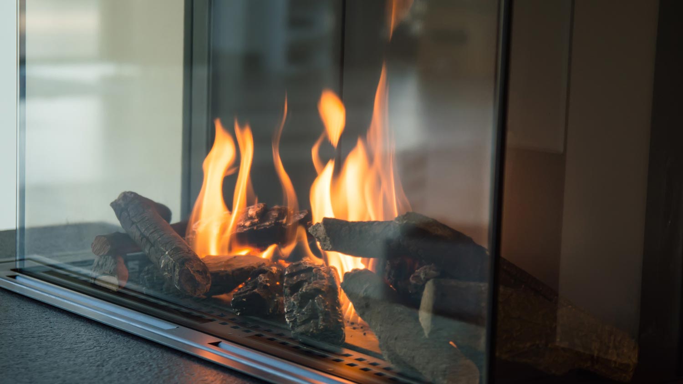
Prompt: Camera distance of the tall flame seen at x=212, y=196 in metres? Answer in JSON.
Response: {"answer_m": 1.57}

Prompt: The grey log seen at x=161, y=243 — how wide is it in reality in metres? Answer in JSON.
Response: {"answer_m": 0.06}

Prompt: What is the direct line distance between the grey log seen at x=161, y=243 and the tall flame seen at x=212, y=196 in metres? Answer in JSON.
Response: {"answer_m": 0.12}

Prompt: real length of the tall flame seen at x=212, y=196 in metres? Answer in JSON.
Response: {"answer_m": 0.20}

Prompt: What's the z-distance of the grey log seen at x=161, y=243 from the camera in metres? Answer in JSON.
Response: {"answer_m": 1.62}

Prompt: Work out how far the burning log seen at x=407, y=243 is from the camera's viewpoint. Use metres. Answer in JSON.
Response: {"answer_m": 1.32}

